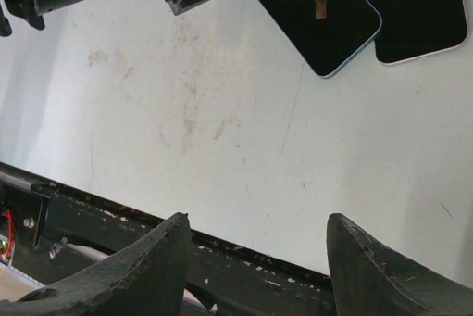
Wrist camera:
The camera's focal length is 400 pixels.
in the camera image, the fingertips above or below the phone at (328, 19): below
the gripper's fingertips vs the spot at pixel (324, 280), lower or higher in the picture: higher
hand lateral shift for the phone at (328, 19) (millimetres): 62 right
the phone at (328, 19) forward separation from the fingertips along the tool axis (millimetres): 248
